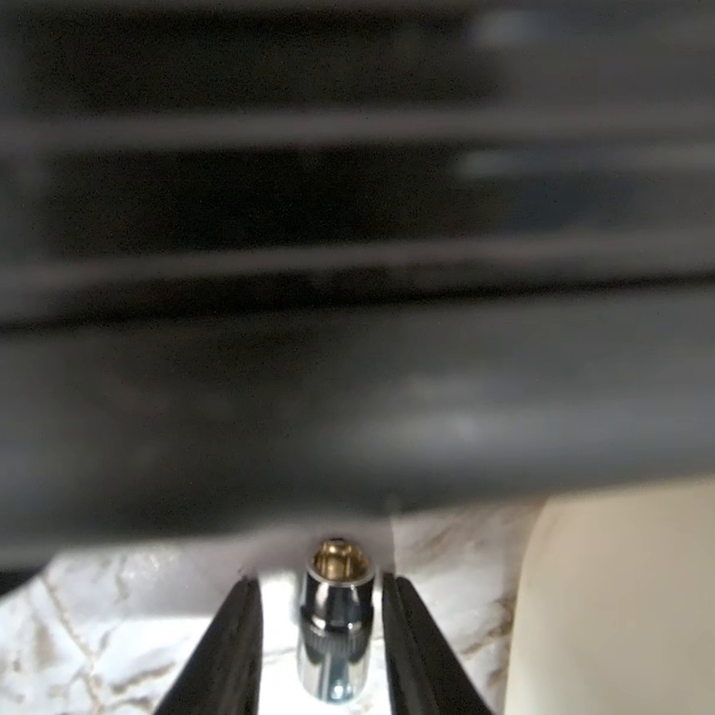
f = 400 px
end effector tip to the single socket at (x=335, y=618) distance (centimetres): 1.0
